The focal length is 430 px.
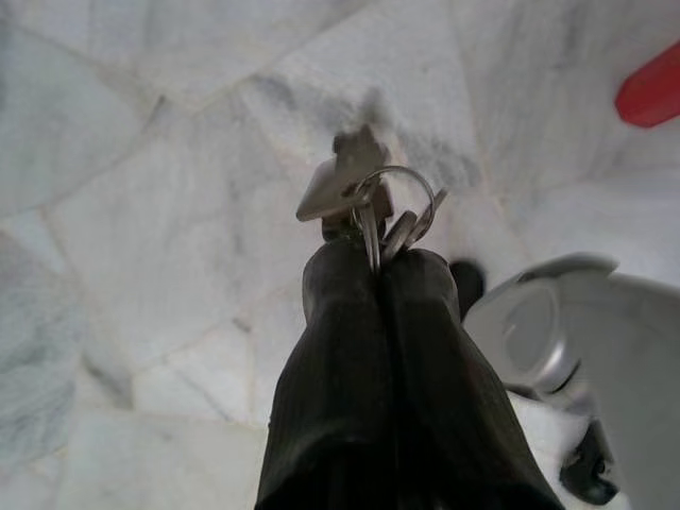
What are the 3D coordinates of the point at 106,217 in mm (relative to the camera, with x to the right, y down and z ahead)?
(-402, -67, 726)

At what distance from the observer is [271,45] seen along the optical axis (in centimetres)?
68.0

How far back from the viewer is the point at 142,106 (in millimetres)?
711

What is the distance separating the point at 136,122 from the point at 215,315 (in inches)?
13.66

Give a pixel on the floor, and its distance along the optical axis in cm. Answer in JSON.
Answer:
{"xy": [159, 224], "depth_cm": 71.4}

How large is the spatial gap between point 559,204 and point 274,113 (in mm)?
460

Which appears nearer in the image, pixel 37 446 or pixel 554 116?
pixel 554 116

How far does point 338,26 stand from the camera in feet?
2.191

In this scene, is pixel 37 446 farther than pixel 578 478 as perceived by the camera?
Yes

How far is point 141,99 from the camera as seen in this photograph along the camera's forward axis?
711 millimetres

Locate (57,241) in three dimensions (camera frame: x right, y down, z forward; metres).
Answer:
(-0.495, -0.026, 0.738)

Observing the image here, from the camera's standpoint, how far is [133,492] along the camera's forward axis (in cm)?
74.3

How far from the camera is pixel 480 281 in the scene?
654 mm

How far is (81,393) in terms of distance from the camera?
0.744 meters

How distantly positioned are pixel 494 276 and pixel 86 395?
71.3 centimetres

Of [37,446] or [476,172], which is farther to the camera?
[37,446]

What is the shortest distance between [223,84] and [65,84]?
0.296 meters

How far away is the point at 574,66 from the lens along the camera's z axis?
2.085ft
